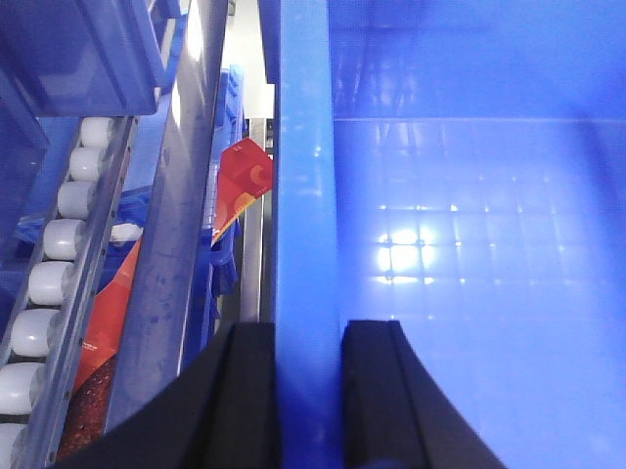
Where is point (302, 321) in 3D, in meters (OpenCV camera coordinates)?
(0.001, 0.024, 0.104)

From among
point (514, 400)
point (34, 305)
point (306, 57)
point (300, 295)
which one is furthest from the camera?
point (34, 305)

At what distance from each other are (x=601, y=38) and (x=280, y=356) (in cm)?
29.3

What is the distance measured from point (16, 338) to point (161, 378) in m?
0.106

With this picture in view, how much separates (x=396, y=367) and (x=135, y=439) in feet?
0.152

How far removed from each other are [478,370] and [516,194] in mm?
120

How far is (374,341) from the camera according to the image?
3.82 inches

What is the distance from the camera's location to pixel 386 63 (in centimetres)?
30.4

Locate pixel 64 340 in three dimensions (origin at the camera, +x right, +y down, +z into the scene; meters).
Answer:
(-0.149, 0.081, 0.309)

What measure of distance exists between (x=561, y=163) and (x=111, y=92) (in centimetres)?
32.9

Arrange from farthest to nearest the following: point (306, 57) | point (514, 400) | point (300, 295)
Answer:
point (514, 400), point (306, 57), point (300, 295)

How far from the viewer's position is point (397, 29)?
28.7 centimetres

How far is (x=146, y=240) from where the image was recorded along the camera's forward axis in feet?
1.029

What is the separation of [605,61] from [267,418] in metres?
0.317

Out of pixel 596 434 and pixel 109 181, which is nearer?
pixel 596 434

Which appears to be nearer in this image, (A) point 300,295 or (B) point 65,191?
(A) point 300,295

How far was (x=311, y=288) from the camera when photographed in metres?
0.105

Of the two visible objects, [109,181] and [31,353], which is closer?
[31,353]

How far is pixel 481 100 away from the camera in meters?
0.318

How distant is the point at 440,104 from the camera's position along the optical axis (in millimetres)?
318

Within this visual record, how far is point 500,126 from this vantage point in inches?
13.10

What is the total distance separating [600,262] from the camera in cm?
30.5

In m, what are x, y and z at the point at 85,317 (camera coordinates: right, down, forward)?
(-0.147, 0.072, 0.335)
